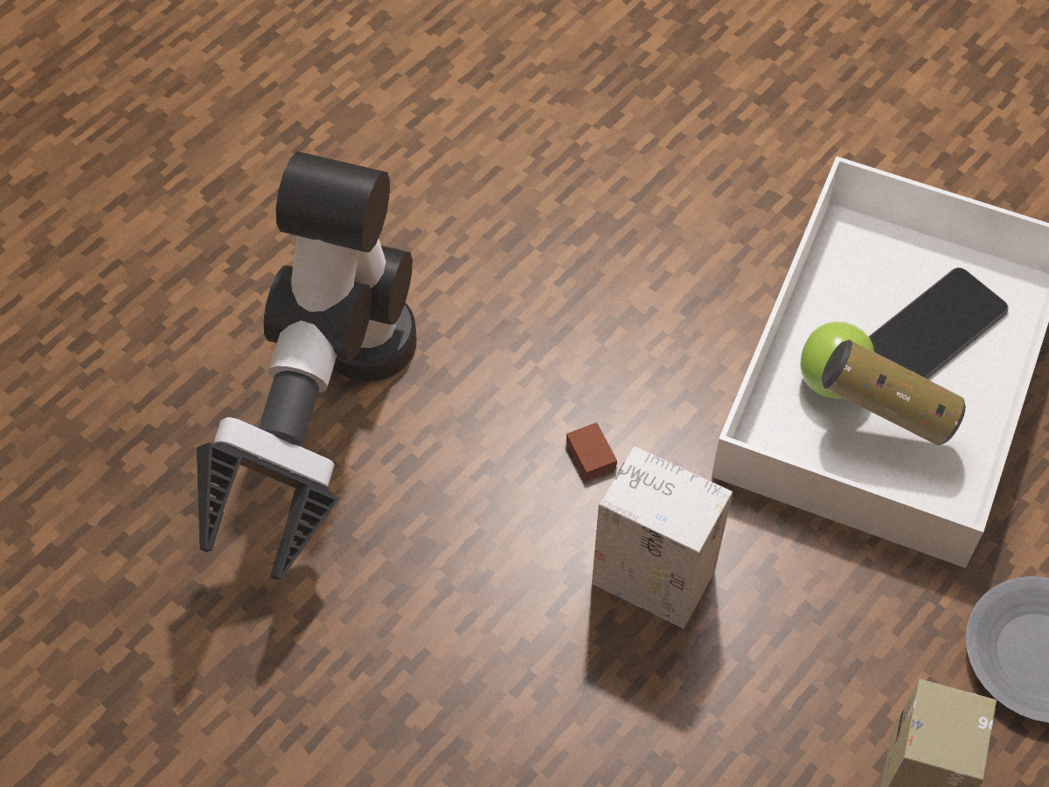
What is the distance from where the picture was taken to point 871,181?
1.834 metres

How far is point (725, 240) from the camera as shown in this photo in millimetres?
1865

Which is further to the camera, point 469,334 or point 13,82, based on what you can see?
point 13,82

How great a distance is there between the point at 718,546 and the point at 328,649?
0.377 metres

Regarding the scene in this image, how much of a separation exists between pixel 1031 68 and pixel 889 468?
0.584 metres

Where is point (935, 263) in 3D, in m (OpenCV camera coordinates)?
(0.443, -0.140, 1.847)

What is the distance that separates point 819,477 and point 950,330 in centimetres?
27.2

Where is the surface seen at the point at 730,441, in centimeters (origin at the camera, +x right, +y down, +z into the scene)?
(19.7, 4.6, 164.4)

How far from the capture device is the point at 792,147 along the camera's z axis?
1936 millimetres

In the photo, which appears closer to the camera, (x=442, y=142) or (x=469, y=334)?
(x=469, y=334)

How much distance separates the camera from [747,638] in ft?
5.303

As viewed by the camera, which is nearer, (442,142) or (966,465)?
(966,465)

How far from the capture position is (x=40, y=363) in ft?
5.828

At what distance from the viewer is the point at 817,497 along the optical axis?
5.450ft

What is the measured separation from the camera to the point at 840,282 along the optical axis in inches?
72.17

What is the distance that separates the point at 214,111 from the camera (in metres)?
1.960

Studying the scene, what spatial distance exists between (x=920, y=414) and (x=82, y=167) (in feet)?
3.131
